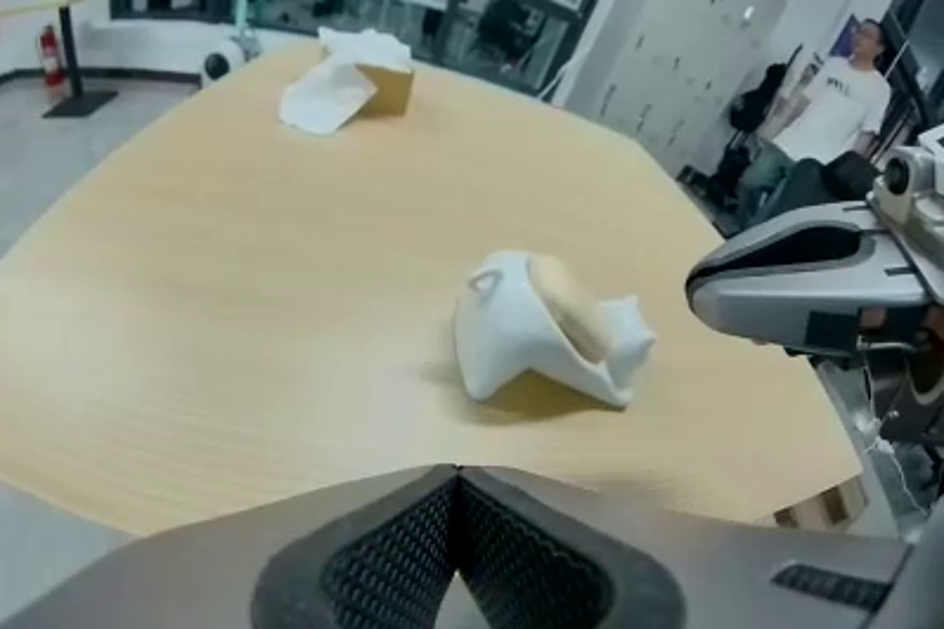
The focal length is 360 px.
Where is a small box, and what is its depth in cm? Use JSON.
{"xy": [391, 95], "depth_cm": 49.1}
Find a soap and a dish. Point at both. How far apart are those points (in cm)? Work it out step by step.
Soap: pixel (578, 299), depth ≈ 21.3 cm
Dish: pixel (507, 339), depth ≈ 20.6 cm
Difference across the image ≈ 5.1 cm
Depth difference = 21.3 − 20.6 = 0.7 cm
Straight-line distance = √(difference across the image² + depth difference²) = √(5.1² + 0.7²) = 5.1 cm
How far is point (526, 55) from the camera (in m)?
2.440
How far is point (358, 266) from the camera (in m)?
0.282
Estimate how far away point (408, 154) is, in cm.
43.9
